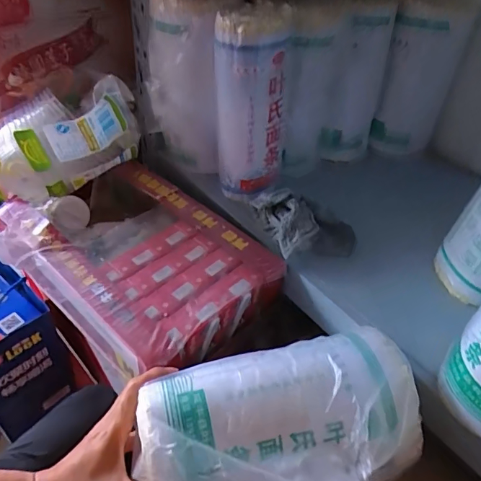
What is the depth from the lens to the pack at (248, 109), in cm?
56.2
